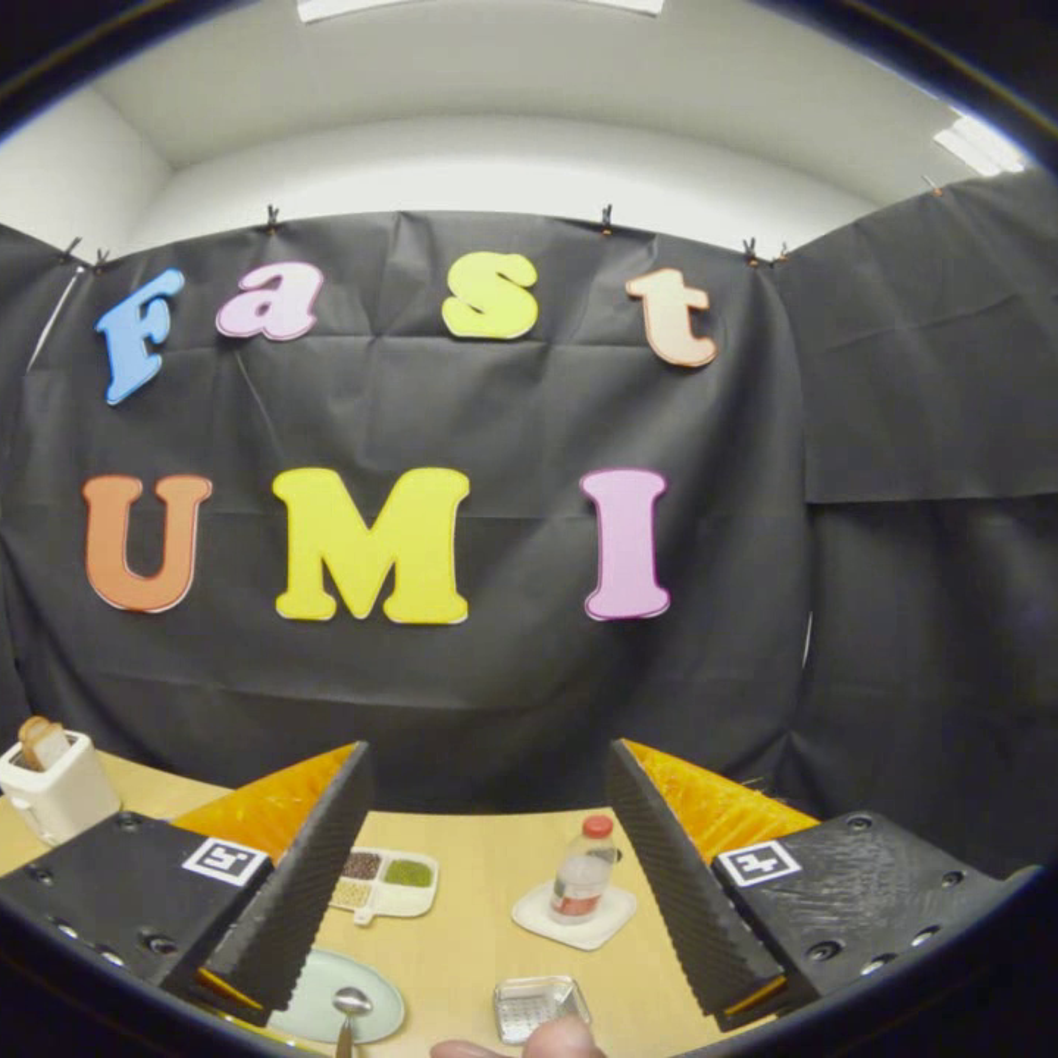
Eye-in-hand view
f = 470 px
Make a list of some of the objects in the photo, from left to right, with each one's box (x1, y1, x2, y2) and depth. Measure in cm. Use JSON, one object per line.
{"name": "colorful foam letter", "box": [82, 475, 212, 613], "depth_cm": 66.0}
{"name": "colorful foam letter", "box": [216, 262, 323, 341], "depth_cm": 74.6}
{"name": "colorful foam letter", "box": [273, 467, 470, 625], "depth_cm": 76.7}
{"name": "colorful foam letter", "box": [442, 251, 539, 339], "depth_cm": 81.7}
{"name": "clear bottle", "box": [550, 814, 620, 924], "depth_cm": 34.9}
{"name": "colorful foam letter", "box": [580, 469, 670, 622], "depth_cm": 82.1}
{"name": "colorful foam letter", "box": [625, 267, 717, 367], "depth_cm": 86.1}

